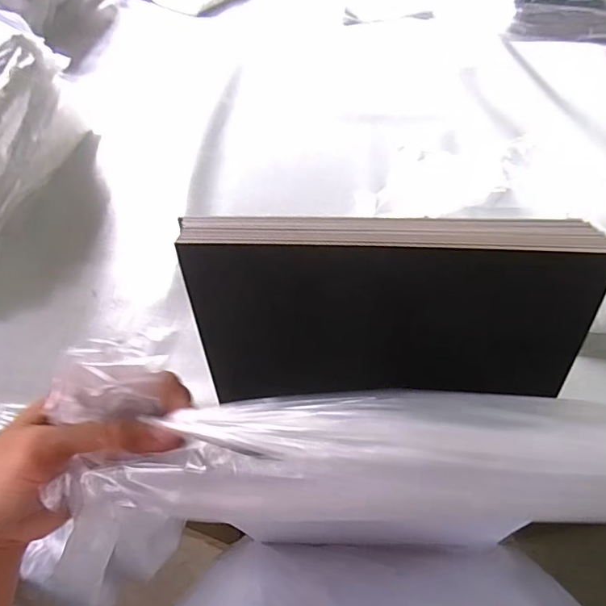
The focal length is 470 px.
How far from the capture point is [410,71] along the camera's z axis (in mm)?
879

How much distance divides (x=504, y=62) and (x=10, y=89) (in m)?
0.764

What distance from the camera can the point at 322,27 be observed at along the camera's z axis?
97.7 centimetres

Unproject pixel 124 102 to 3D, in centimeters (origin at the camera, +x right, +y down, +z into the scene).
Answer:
(-26.4, -29.7, 81.1)

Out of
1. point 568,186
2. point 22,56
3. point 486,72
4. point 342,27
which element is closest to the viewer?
point 568,186

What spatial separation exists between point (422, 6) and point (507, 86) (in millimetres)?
328

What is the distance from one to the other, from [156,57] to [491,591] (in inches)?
37.03

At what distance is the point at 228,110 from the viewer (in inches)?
30.61

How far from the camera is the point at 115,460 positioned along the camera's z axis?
198mm

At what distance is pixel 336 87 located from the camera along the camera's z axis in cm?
82.9

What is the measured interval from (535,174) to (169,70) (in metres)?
0.624

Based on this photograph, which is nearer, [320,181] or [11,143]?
[11,143]

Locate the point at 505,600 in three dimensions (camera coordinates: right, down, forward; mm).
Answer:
(155, 227, 314)

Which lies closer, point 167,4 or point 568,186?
point 568,186

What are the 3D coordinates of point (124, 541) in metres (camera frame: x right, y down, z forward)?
(-0.104, 0.143, 0.274)

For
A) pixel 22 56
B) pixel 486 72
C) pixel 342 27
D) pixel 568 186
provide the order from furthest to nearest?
pixel 342 27 → pixel 486 72 → pixel 22 56 → pixel 568 186

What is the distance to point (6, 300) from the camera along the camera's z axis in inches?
20.58

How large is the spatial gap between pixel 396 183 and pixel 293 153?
0.498 feet

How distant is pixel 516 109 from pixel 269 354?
675 millimetres

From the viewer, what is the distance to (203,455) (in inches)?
7.25

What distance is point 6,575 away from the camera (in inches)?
9.15

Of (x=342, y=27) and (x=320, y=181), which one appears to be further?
(x=342, y=27)

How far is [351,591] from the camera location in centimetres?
34.7
